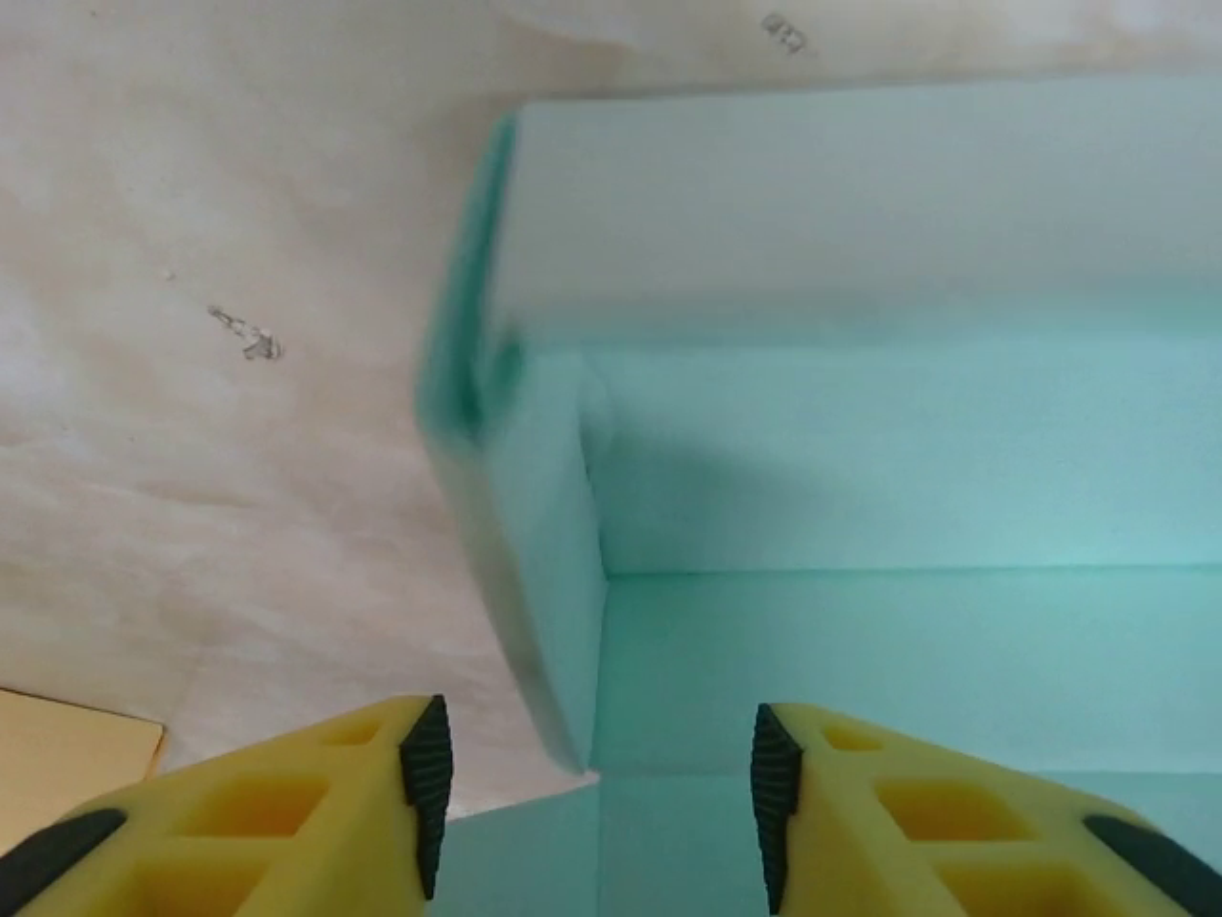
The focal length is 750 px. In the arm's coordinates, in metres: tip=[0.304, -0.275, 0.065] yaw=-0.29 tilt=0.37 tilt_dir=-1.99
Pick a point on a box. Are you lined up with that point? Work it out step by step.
Box: at (821, 392)
Going straight down, the gripper lands at: (619, 461)
Gap right in the picture ≈ 0.031 m
Gap up in the picture ≈ 0.015 m
Picture right, in the arm's axes = (cos(yaw), sin(yaw)) = (cos(-0.29), sin(-0.29)) = (0.958, -0.286)
Picture up, in the arm's axes = (-sin(yaw), cos(yaw)) = (0.286, 0.958)
Move = gap right * picture right + gap up * picture up = 0.031 * (0.958, -0.286) + 0.015 * (0.286, 0.958) = (0.034, 0.006) m
Target = tip + move = (0.304, -0.275) + (0.034, 0.006) = (0.338, -0.269) m
Distance to move = sqrt(0.034^2 + 0.006^2) = 0.035 m
Lined up (within 0.02 m)? 0.035 >= 0.02, so no
